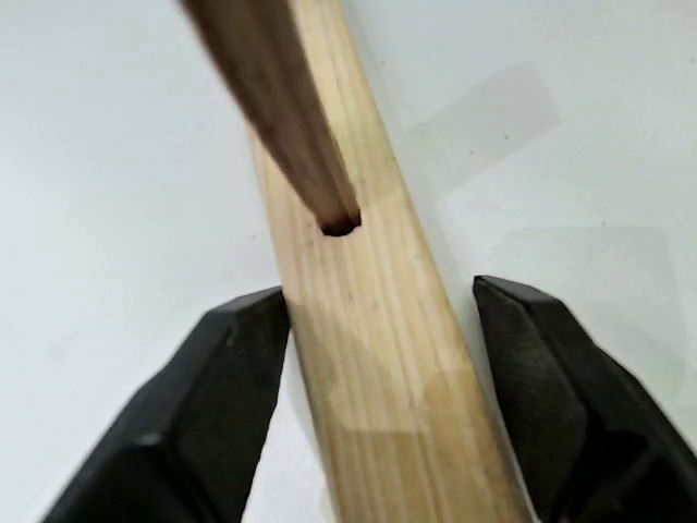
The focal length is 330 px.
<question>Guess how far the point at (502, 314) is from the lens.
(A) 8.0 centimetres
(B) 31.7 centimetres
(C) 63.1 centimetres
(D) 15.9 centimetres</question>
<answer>(A) 8.0 centimetres</answer>
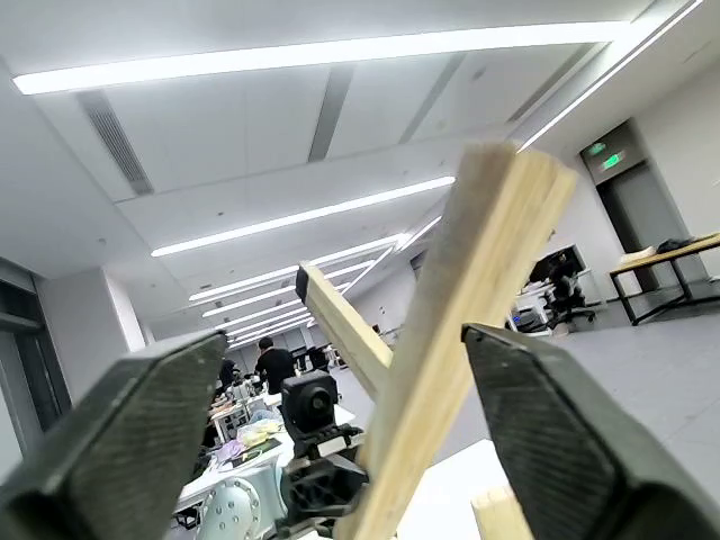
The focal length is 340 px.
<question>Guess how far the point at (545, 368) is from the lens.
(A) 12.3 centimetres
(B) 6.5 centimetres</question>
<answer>(B) 6.5 centimetres</answer>
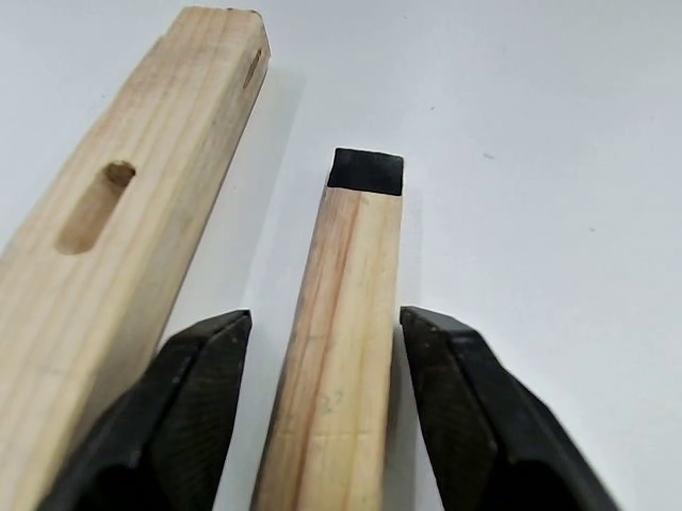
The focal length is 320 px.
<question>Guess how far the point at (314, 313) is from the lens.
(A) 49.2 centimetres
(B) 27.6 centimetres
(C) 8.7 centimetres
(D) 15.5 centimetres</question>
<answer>(C) 8.7 centimetres</answer>
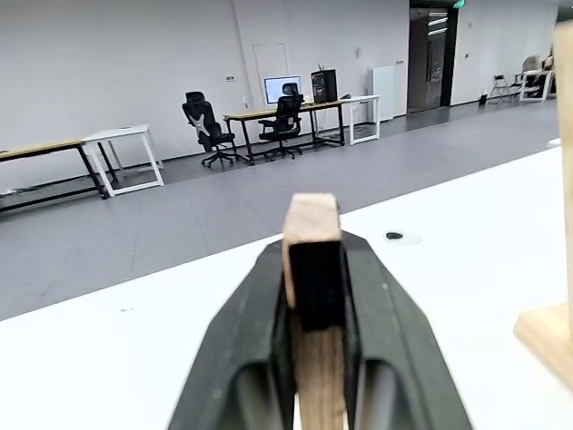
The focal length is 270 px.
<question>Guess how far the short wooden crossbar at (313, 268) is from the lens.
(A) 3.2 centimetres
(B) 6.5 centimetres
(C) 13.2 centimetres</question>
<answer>(B) 6.5 centimetres</answer>
